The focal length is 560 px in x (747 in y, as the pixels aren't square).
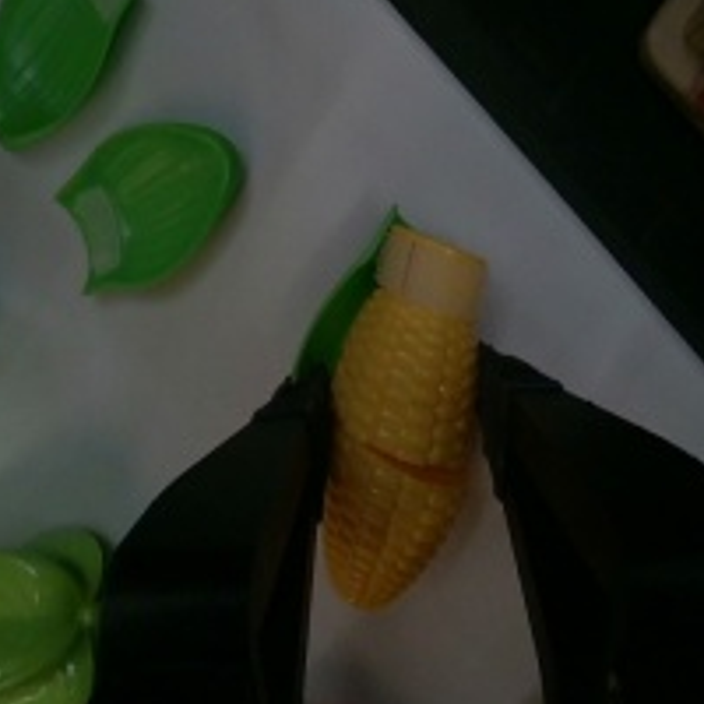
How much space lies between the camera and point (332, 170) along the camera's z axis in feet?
0.509

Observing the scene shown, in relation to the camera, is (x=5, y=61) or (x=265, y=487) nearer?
(x=265, y=487)

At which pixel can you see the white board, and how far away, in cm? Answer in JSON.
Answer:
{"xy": [596, 293], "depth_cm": 14.5}

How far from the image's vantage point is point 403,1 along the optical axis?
5.80 inches

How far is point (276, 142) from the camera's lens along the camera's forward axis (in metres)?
0.157

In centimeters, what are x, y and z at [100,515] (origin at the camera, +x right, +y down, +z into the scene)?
(-7.9, 3.8, 17.9)

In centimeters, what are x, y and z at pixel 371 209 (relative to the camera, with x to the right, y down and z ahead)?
(0.6, -3.0, 15.4)

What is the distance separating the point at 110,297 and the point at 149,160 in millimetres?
36

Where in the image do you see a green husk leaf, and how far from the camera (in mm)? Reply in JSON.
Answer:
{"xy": [353, 300], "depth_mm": 147}

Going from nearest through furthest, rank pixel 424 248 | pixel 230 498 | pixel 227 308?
pixel 230 498 → pixel 424 248 → pixel 227 308

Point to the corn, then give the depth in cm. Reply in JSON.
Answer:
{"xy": [406, 427], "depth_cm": 12.8}

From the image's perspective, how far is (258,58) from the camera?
0.156 meters

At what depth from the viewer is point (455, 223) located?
0.150 metres

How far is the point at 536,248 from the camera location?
0.147 meters

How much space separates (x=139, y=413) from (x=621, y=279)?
5.63 inches

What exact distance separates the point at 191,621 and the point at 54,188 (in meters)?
0.137

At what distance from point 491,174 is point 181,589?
112 mm

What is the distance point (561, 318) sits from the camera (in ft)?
0.484

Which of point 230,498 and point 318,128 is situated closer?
point 230,498

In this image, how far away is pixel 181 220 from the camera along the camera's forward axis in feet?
0.509
